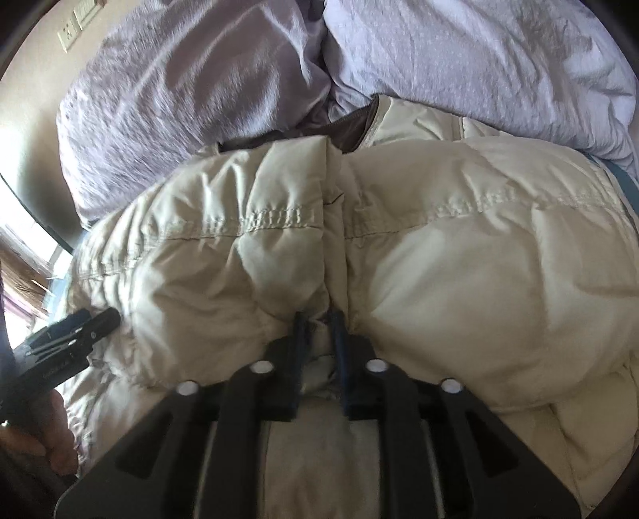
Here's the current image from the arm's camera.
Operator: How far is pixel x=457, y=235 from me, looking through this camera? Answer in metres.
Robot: The camera is 0.105 metres from pixel x=457, y=235.
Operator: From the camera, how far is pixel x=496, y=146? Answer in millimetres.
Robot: Its depth is about 136 millimetres.
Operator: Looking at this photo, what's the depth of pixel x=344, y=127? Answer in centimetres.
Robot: Somewhere near 23.8 centimetres.
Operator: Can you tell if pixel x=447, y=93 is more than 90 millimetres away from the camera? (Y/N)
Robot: Y
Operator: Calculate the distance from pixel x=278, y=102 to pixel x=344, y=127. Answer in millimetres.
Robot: Approximately 87 millimetres.
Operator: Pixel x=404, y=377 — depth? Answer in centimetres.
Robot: It's about 6.8 centimetres away.
